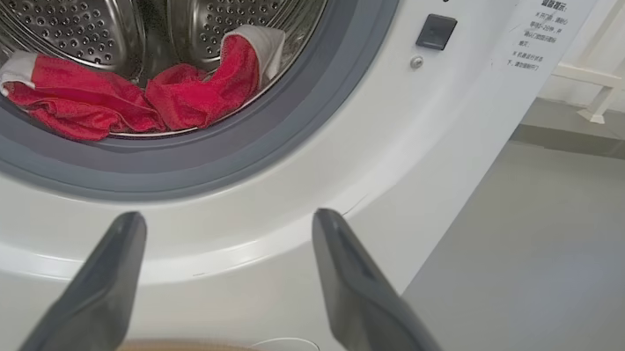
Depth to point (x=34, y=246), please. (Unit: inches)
13.0 inches
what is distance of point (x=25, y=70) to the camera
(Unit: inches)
11.7 inches
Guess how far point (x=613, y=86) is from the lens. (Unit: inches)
61.1 inches
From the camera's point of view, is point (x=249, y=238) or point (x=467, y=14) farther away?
point (x=249, y=238)
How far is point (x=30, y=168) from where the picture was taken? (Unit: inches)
11.6 inches
